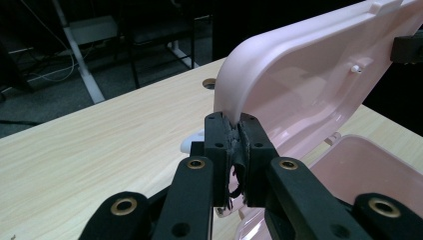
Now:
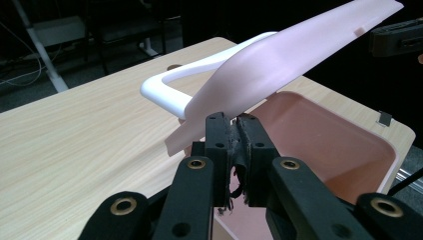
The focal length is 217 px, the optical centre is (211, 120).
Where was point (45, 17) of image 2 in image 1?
[80, 16]
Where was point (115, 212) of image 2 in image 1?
on the gripper
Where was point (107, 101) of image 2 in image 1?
[141, 118]
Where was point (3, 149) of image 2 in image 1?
[39, 166]
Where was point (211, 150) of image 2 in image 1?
on the gripper
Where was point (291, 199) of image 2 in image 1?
on the gripper
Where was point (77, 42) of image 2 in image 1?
[108, 40]
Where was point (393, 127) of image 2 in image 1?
out of view
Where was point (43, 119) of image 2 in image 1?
[77, 135]
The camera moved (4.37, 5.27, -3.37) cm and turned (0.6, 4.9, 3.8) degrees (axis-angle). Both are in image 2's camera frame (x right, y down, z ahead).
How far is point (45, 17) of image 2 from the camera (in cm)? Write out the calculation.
In image 1: (80, 16)
Lens distortion: small
With the camera's turn undone = (80, 16) rotated by (-0.6, -4.9, -3.8) degrees = (47, 23)
Shift in y = 23 - 17 = 6 px, too small to triangulate
Estimated depth ≈ 143.9 cm
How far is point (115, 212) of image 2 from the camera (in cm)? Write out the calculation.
In image 1: it moves with the camera, so can't triangulate
Estimated depth ≈ 5.5 cm
